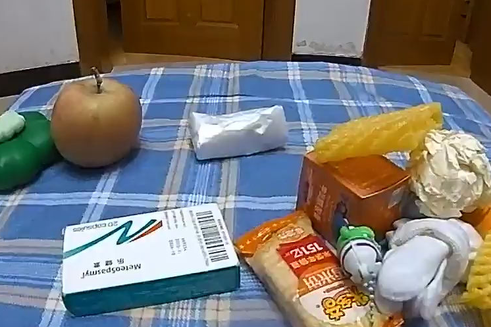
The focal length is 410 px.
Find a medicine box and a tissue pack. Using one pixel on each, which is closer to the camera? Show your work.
Medicine box: pixel (151, 260), depth ≈ 19.6 cm
Tissue pack: pixel (238, 131), depth ≈ 29.1 cm
Compare the depths: 19.6 < 29.1
Answer: medicine box
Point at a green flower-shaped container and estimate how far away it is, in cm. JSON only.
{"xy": [3, 152], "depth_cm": 26.2}
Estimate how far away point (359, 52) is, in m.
1.776
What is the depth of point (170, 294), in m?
0.196
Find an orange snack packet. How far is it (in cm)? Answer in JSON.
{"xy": [319, 297], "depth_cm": 17.9}
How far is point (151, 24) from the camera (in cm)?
195.0
